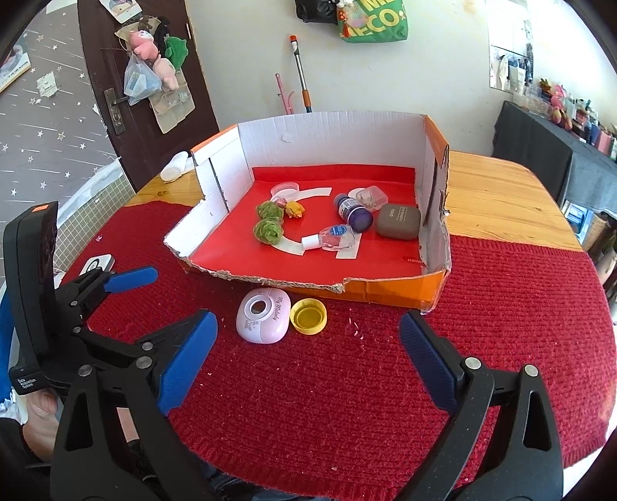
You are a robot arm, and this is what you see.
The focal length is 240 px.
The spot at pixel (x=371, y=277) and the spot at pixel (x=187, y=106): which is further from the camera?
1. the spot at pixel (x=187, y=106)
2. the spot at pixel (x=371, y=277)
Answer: 1
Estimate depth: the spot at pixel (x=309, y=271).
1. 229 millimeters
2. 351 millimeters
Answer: 1
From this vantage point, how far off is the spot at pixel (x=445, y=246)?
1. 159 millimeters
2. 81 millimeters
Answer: 1
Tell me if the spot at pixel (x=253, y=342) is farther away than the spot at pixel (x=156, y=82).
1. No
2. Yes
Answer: 1
